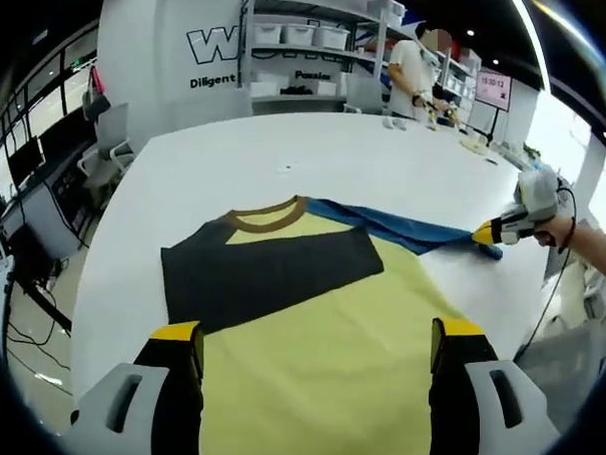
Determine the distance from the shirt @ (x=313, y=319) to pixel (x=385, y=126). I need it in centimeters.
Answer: 102.3 centimeters
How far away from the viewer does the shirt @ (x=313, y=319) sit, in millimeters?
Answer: 224 millimeters
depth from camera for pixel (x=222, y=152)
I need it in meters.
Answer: 0.557 meters
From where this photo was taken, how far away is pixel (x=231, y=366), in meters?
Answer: 0.176 meters
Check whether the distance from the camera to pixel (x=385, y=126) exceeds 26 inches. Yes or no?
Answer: Yes
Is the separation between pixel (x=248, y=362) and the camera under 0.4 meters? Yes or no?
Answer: Yes
